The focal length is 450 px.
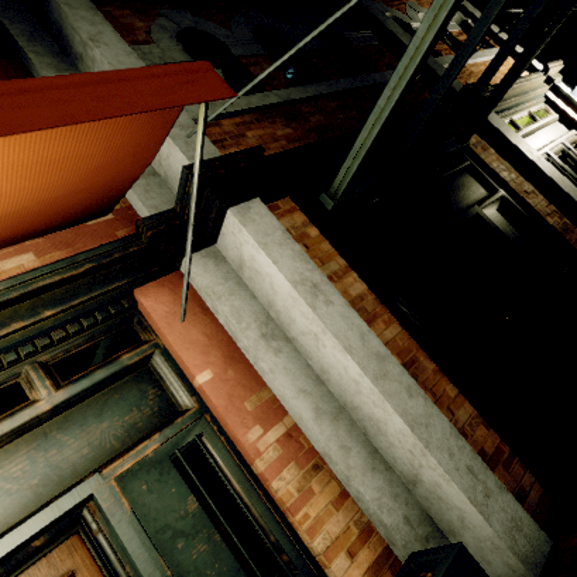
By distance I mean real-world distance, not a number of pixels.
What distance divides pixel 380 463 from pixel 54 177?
106 inches

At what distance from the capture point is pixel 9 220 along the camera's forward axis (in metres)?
2.84

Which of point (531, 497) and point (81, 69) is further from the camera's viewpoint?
point (81, 69)

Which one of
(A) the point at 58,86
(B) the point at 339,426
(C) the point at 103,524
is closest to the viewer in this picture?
(A) the point at 58,86

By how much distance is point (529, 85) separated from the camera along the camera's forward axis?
22.4 feet

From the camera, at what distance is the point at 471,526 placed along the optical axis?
9.45ft

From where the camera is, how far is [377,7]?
20.3ft

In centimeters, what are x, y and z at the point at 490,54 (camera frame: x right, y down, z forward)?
(346, -400, 695)

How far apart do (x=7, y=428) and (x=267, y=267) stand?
1.80 m

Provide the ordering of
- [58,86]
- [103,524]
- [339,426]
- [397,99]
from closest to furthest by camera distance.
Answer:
[58,86] → [397,99] → [339,426] → [103,524]

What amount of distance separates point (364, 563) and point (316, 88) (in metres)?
4.36

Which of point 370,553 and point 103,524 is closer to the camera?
point 370,553

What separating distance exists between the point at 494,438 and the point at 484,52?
650 cm

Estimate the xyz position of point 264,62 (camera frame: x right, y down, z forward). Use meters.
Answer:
(-0.25, -2.53, 4.90)

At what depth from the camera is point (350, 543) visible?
121 inches

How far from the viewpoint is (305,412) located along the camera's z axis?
327cm

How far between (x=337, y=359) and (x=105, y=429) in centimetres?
157

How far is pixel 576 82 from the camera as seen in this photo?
2369 cm

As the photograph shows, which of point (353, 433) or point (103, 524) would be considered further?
point (103, 524)

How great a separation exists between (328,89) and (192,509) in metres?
4.16

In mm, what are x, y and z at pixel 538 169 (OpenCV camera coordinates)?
(3195, -1503, 5244)

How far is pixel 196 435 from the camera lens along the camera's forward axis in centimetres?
334

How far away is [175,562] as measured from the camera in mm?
2938
